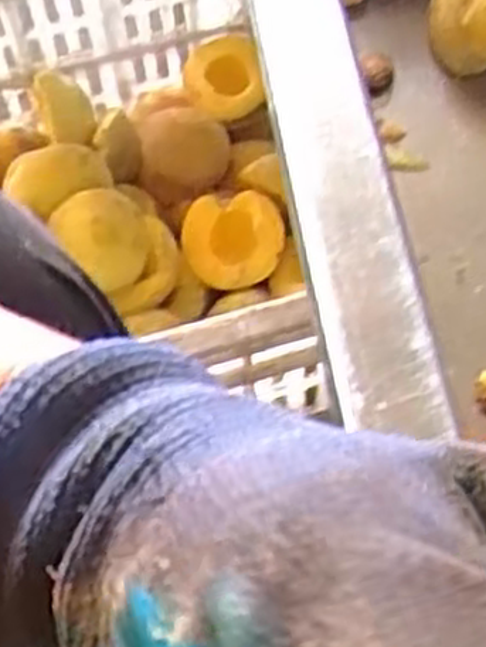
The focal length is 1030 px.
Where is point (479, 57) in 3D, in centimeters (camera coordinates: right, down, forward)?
(8.4, -9.4, 36.1)

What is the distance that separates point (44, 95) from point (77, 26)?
5.8 cm

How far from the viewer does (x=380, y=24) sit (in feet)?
1.287

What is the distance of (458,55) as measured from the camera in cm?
36.3

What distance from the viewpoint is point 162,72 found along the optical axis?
0.782 m

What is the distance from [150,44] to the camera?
2.478ft

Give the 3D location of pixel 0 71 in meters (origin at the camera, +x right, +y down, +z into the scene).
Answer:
(-0.171, -0.178, 0.727)

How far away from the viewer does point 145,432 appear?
0.491 ft

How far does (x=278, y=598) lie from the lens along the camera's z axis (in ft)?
0.336

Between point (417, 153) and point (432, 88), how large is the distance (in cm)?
3.4

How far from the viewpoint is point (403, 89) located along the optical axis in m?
0.367

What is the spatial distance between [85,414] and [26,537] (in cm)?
2.0

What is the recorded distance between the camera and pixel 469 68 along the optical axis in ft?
1.202

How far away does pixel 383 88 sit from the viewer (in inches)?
14.46

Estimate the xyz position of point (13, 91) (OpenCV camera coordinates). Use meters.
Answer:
(-0.165, -0.168, 0.742)

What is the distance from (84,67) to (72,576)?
0.653m
